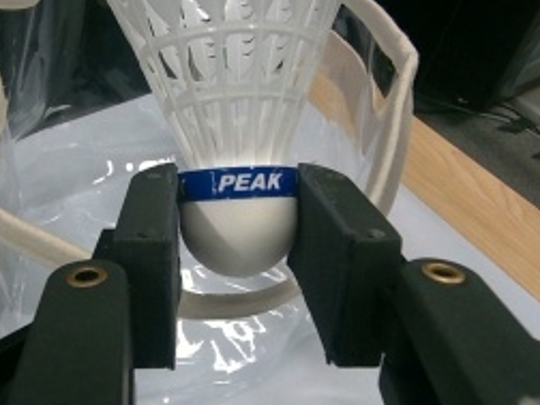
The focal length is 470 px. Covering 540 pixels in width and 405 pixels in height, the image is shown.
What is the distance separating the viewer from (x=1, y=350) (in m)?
0.07

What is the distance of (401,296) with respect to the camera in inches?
3.01

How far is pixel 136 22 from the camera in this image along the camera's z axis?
104mm

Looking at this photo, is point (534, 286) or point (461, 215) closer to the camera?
point (534, 286)

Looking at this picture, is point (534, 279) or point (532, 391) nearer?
point (532, 391)

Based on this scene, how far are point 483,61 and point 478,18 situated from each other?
0.13 meters

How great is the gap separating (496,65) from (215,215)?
1624mm

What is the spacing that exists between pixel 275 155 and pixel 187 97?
2.3 centimetres

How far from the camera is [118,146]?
43.4 cm

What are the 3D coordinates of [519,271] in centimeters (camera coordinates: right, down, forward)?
(19.9, 5.6, 40.5)

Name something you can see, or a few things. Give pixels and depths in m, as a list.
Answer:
- white plastic shuttlecock (236, 86): 0.104 m

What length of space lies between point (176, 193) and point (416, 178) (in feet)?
1.31

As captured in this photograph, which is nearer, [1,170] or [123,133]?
[1,170]

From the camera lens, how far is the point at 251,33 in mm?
106

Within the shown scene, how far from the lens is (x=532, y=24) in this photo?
1406 mm

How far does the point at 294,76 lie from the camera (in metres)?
0.11

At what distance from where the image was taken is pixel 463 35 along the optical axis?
58.85 inches

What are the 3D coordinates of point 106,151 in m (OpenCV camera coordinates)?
(-0.156, -0.049, 0.428)
